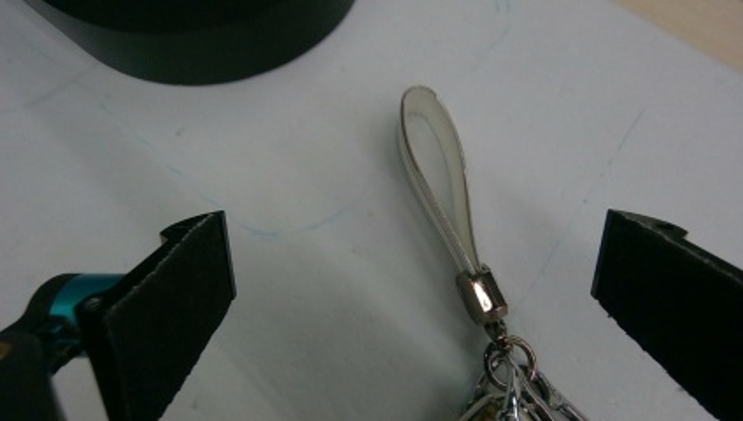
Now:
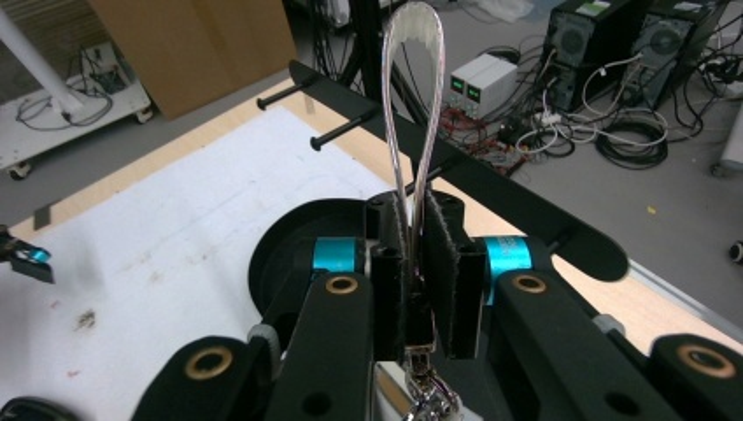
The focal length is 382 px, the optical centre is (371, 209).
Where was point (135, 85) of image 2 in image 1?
out of view
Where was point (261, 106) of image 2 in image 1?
out of view
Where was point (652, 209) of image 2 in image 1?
out of view
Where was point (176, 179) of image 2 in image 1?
out of view
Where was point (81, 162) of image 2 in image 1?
out of view
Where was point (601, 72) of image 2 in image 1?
out of view
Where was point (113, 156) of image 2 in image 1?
out of view
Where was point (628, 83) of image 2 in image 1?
out of view
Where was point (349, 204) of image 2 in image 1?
out of view
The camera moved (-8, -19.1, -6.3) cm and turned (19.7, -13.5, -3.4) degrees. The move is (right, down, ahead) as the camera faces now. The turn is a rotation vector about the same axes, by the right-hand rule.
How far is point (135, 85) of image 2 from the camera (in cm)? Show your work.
Match in image 1: out of view, so can't triangulate
Depth by eye ~ 185.6 cm
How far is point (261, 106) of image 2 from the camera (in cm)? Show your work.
Match in image 1: out of view, so can't triangulate
Depth by eye ~ 25.5 cm
